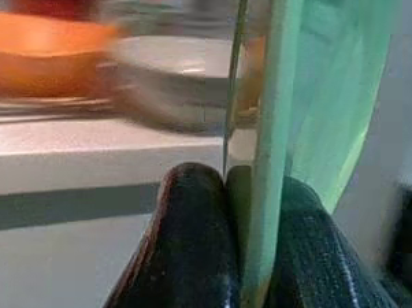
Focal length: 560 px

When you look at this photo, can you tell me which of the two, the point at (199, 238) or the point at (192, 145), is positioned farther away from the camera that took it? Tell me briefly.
Farther: the point at (192, 145)
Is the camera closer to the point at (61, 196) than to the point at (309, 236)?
nope
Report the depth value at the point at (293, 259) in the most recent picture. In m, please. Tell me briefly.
I'd say 0.066 m.
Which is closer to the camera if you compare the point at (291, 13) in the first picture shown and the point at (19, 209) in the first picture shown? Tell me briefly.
Should be the point at (291, 13) in the first picture shown.
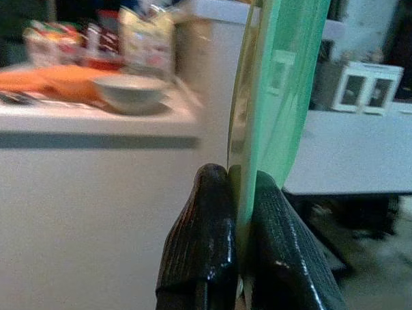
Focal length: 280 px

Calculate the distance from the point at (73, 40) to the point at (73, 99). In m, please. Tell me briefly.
Roughly 0.353 m.
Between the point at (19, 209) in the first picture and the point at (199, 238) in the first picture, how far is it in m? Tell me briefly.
My estimate is 0.443 m.
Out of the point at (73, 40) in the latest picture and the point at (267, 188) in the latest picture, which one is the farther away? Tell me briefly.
The point at (73, 40) in the latest picture is further away.
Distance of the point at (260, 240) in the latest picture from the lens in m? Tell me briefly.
The point at (260, 240) in the latest picture sits about 0.062 m away.
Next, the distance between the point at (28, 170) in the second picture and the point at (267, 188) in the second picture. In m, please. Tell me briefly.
approx 0.633 m
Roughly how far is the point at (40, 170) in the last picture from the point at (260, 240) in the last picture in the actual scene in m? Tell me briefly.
Somewhere around 0.631 m.
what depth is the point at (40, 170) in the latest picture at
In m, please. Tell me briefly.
0.581 m, roughly.
